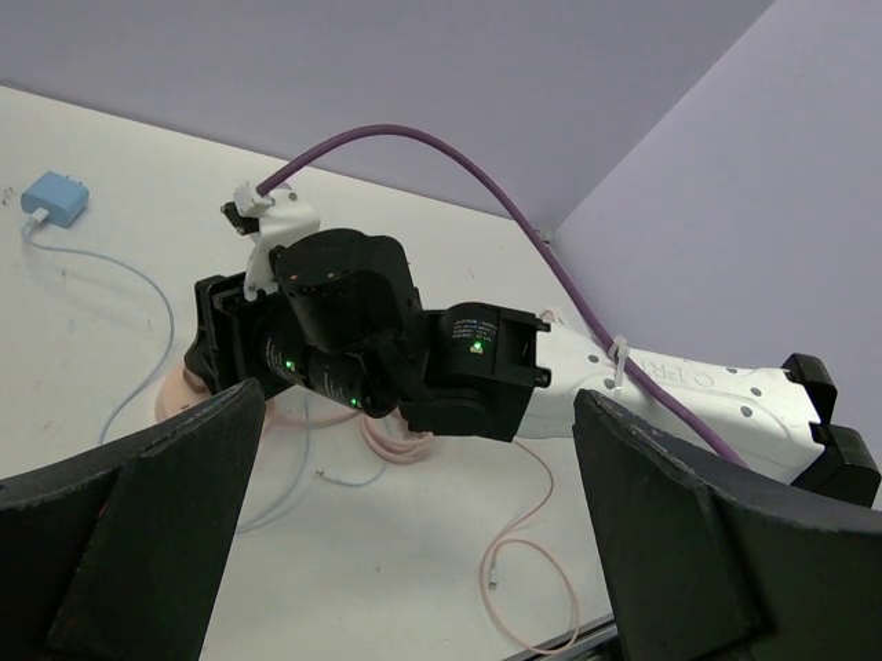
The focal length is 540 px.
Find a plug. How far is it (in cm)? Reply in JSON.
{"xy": [62, 198], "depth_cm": 53.1}
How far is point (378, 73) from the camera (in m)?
0.733
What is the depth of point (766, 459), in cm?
32.4
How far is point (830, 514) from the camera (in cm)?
6.5
